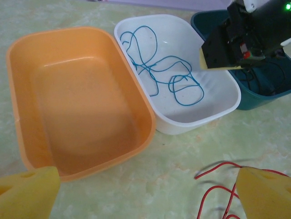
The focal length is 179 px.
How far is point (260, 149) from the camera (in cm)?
32.1
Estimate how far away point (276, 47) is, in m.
0.200
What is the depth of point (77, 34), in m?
0.313
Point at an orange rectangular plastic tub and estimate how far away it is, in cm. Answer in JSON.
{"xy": [18, 91], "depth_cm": 23.7}
